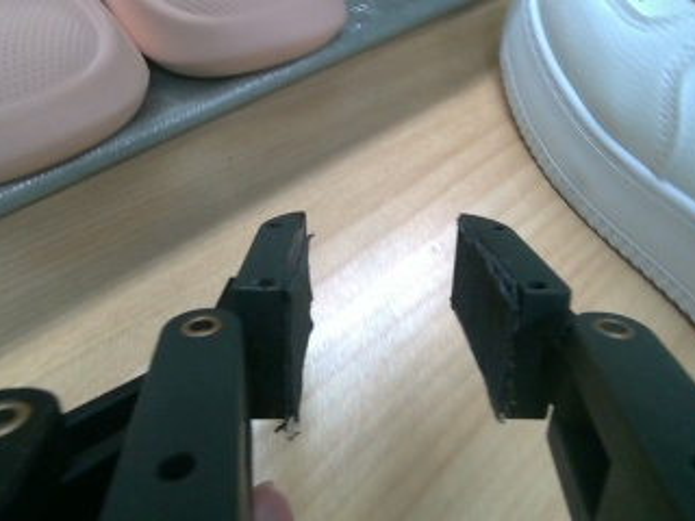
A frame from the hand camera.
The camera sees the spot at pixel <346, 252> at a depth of 159mm.
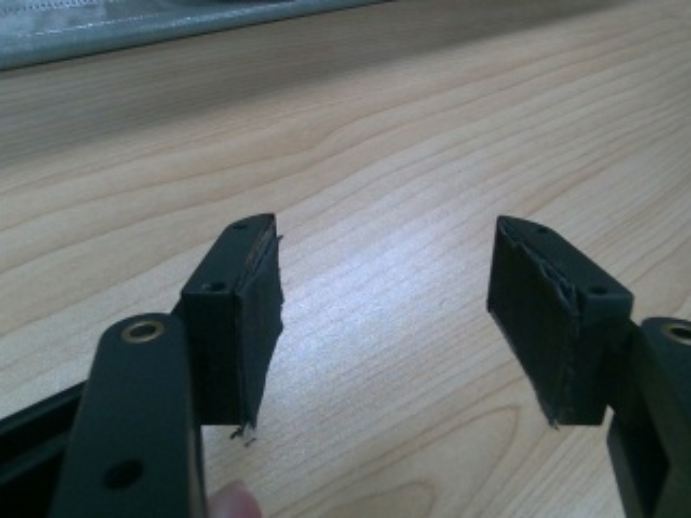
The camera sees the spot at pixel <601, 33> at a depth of 302mm.
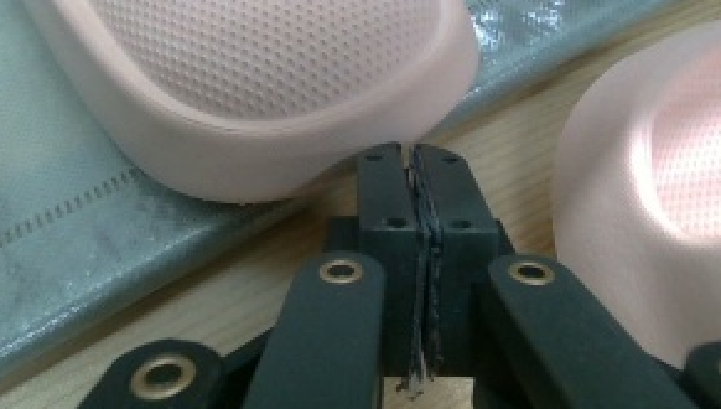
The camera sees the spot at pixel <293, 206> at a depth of 127mm.
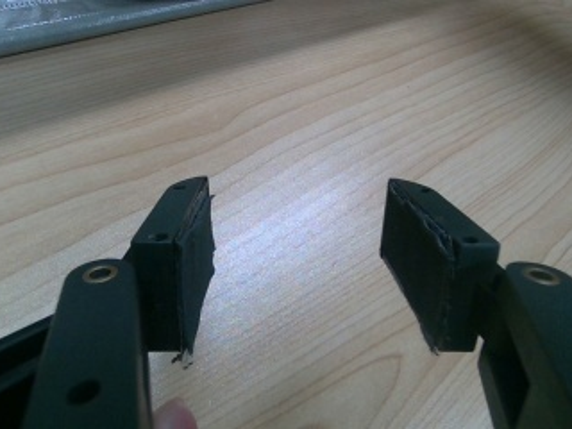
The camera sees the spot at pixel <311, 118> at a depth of 198mm.
